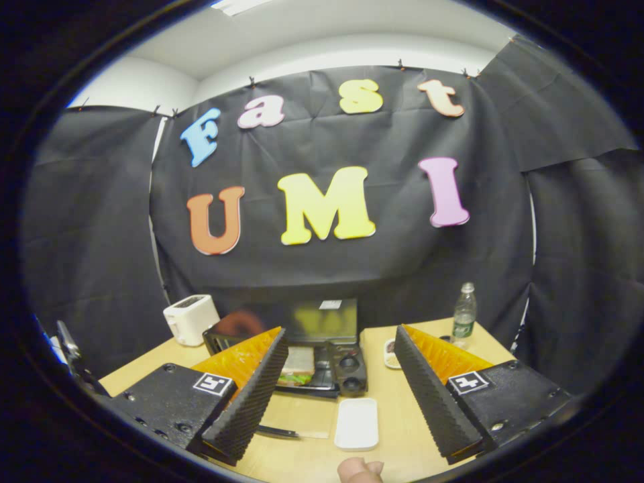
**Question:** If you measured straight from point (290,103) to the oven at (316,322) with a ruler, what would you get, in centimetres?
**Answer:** 101.1 cm

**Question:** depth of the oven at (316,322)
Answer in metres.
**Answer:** 0.435 m

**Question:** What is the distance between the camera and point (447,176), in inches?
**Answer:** 27.7 in

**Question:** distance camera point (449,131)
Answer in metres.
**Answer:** 0.700 m

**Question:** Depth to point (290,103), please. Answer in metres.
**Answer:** 0.814 m

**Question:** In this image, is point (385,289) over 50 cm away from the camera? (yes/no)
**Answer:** yes

